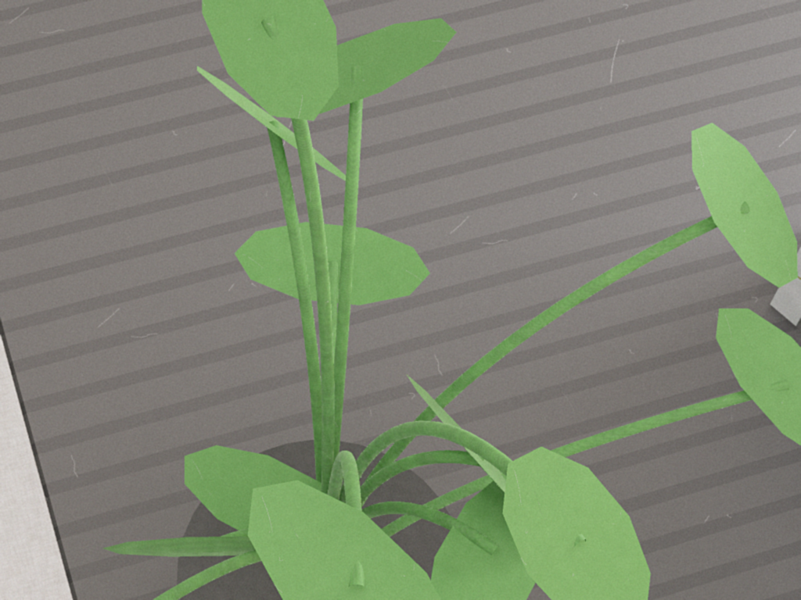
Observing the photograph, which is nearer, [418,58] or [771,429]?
[418,58]

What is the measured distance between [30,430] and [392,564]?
1.306 feet

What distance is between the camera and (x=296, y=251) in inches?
25.56

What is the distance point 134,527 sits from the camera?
2.824 ft

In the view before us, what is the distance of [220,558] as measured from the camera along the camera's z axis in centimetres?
75.7

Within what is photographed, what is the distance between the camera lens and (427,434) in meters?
0.54

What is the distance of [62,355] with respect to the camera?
2.928 ft

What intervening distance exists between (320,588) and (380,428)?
0.38m

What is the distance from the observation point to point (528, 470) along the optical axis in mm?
474

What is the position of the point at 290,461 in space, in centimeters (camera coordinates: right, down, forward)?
(-4.2, 6.1, 77.6)

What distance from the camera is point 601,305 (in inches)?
36.22

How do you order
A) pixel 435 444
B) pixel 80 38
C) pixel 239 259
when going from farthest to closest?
pixel 80 38, pixel 435 444, pixel 239 259

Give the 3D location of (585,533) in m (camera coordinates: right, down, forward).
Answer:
(0.044, 0.056, 0.492)

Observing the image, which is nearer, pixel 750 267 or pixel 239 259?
pixel 750 267

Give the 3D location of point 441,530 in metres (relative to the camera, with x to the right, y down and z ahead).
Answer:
(0.015, 0.086, 0.768)

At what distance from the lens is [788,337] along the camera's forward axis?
2.378ft

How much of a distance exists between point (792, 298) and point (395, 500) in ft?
0.77

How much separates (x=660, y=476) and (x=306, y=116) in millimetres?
414

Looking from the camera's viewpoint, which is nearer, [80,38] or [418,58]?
[418,58]

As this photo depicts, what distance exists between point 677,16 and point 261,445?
0.980ft

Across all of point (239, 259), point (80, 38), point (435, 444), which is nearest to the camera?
point (239, 259)

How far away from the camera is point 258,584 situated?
0.75 metres

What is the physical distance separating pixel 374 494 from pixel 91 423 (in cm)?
16.4
